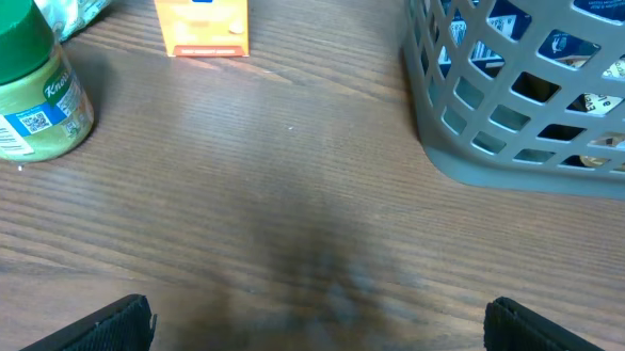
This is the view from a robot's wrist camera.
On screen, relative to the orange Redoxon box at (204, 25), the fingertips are lower.
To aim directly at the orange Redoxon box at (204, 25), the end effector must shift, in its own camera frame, up.
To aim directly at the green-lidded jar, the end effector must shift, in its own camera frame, up.
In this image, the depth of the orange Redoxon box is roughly 27.0 cm.
